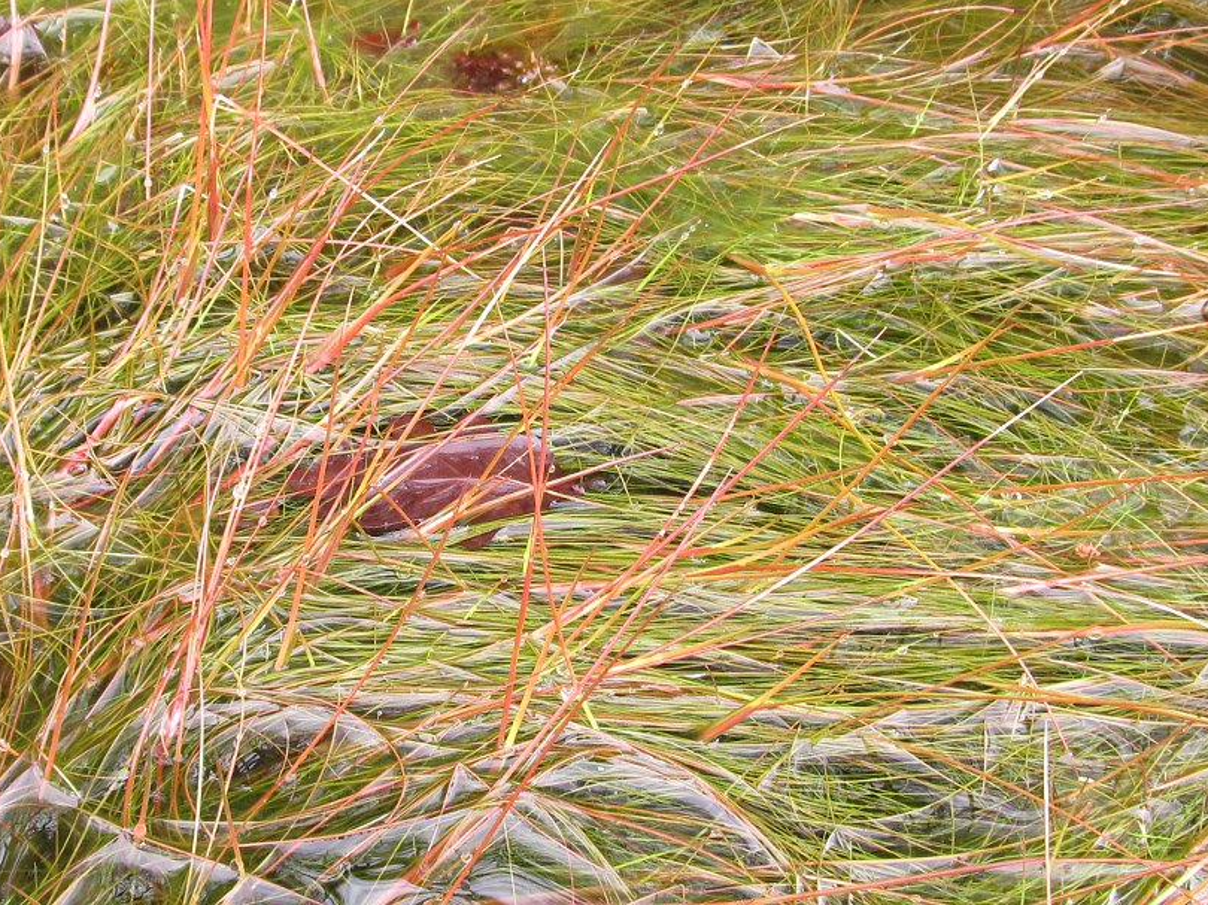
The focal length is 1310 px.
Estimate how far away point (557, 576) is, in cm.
37.0
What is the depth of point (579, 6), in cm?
47.6
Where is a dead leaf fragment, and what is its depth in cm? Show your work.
Position in the image: (434, 482)
Endpoints: (288, 488), (565, 482)
Apparent size = √((565 - 288)² + (488 - 482)²) = 277 px
True size ≈ 8.0 cm
Distance from the camera = focal length · true size / apparent size = 1310 · 8.0 / 277 = 37.8 cm
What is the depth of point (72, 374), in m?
0.391
